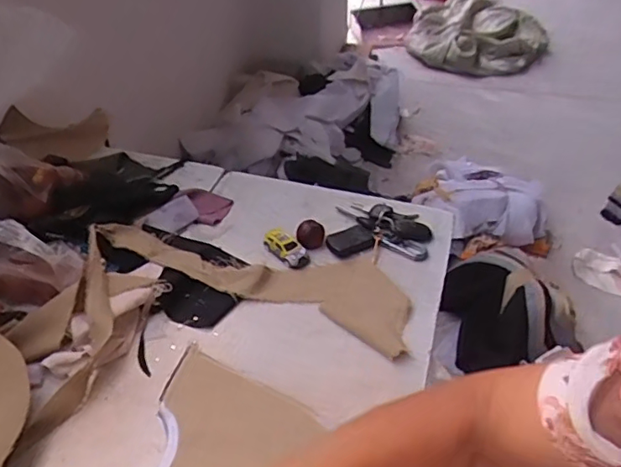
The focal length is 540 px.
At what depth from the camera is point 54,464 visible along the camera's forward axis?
47.4cm

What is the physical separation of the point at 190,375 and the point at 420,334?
24.5 centimetres

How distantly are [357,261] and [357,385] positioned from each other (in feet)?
0.552

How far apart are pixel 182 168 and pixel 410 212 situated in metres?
0.343

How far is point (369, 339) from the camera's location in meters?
0.571

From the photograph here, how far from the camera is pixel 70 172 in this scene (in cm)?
73.3

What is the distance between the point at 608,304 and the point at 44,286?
43.10 inches

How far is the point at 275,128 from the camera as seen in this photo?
1.415m

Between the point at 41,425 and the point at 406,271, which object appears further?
the point at 406,271

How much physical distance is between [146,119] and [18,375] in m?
0.962

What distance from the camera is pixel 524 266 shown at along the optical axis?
1.075 meters

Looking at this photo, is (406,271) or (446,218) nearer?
(406,271)

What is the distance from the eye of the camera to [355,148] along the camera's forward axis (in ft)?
5.154

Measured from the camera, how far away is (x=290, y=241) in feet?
2.154

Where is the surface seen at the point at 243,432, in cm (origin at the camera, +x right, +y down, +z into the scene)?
(-5.1, 15.3, 41.7)

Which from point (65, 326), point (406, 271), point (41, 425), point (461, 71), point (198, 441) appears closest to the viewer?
point (198, 441)

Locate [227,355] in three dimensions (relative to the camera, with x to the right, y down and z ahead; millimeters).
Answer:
(-86, 126, 561)

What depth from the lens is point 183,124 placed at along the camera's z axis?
1381 mm

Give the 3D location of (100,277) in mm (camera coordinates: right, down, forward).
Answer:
(-223, 47, 576)

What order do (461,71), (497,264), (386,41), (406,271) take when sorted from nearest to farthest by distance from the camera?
(406,271), (497,264), (461,71), (386,41)

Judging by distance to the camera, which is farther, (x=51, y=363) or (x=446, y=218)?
(x=446, y=218)

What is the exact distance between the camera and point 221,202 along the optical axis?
74.7 cm

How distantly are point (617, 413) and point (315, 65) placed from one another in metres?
1.587
